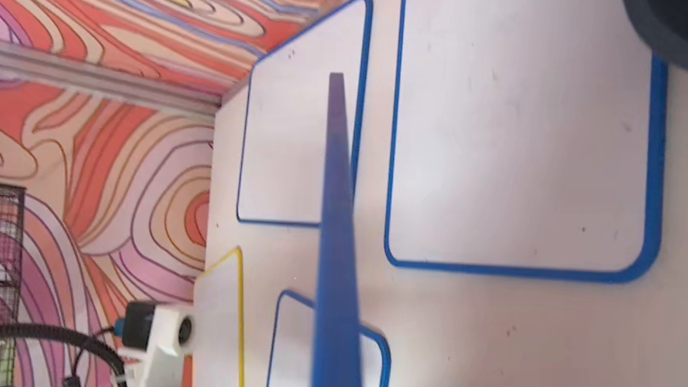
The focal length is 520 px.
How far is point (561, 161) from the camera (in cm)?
29.4
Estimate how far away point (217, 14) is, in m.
0.658
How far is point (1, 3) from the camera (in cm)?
66.7
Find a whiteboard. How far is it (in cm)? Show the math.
Location: (282, 163)
Edge pixels: (292, 224), (312, 25)
Apparent size = √((312 - 292)² + (224 - 25)²) = 200 px
Physical size ≈ 21.5 cm
Depth = focal length × physical size / apparent size = 520 × 21.5 / 200 = 55.9 cm
